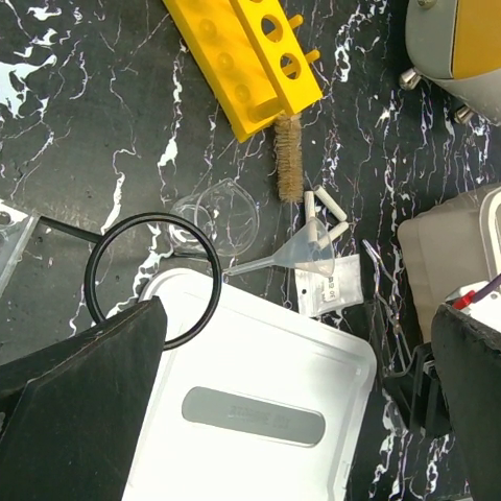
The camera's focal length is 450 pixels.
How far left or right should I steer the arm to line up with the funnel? 0.006 metres to the right
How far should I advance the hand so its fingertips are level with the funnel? around 0.227 metres
